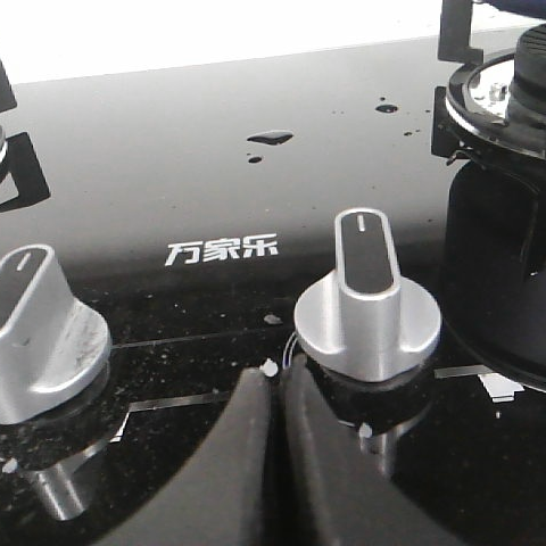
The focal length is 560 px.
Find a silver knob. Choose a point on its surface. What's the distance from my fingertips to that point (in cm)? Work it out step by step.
Where the fingertips would meet: pixel (272, 409), depth ~ 11.6 cm
Silver knob: pixel (366, 321), depth ~ 13.9 cm
Ahead = object depth - fingertip depth = 13.9 - 11.6 = 2.3 cm
Right of the fingertips ~ 2.3 cm
Down from the fingertips ~ -1.5 cm
Straight-line distance = sqrt(ahead**2 + right**2 + down**2) = sqrt(2.3**2 + 2.3**2 + (-1.5)**2) = 3.6 cm
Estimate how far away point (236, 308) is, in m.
0.198
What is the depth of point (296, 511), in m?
0.078
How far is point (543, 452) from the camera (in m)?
0.142
